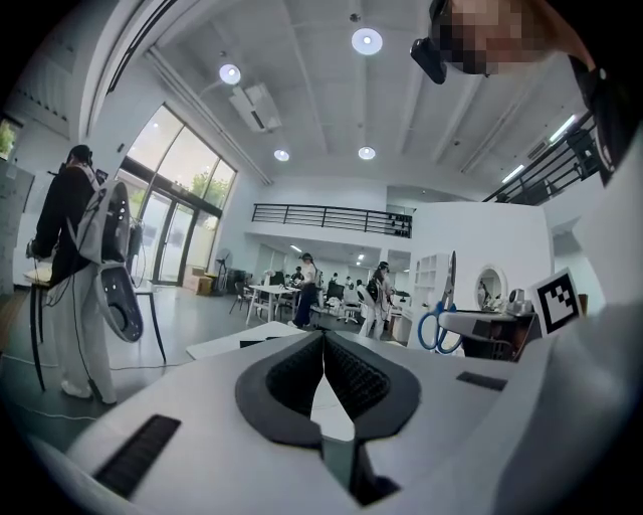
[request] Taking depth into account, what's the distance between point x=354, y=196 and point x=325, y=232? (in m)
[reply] 1.751 m.
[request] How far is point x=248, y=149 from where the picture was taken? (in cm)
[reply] 438.6 cm.
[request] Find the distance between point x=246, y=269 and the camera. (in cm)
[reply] 582.0 cm.
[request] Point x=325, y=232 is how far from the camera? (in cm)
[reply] 494.1 cm.
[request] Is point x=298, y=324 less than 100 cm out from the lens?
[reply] No.
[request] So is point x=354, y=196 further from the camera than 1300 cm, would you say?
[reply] No.
